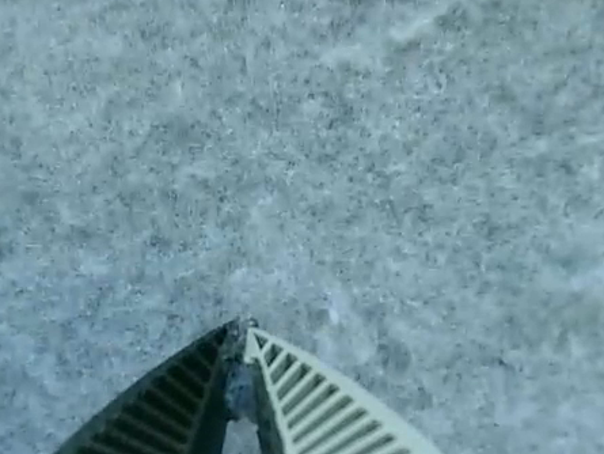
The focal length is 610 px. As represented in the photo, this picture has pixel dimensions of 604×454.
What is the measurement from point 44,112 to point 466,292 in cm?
10.3

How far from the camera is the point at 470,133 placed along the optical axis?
0.14m

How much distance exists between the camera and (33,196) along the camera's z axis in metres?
0.14

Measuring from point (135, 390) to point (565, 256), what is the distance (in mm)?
91

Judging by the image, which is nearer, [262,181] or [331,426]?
[331,426]

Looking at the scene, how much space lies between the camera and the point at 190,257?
0.14m

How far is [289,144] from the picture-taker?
0.14 metres

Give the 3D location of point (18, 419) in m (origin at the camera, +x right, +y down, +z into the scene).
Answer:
(-0.063, 0.043, 0.133)

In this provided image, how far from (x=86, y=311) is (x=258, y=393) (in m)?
0.05

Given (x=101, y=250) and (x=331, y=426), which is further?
(x=101, y=250)

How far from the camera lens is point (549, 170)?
134mm

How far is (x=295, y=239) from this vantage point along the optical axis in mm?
135

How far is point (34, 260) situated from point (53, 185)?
0.02 metres

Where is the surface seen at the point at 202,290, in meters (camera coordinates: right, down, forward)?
(-0.022, 0.014, 0.134)

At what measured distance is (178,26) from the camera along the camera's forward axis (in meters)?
0.14

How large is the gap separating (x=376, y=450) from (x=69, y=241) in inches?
3.32

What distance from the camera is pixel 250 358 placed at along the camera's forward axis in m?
0.12

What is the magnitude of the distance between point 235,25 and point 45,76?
4.5 cm

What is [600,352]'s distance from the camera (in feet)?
0.42

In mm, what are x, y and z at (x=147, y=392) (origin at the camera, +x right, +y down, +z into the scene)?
(-26, 28, 103)

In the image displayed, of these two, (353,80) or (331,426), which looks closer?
(331,426)
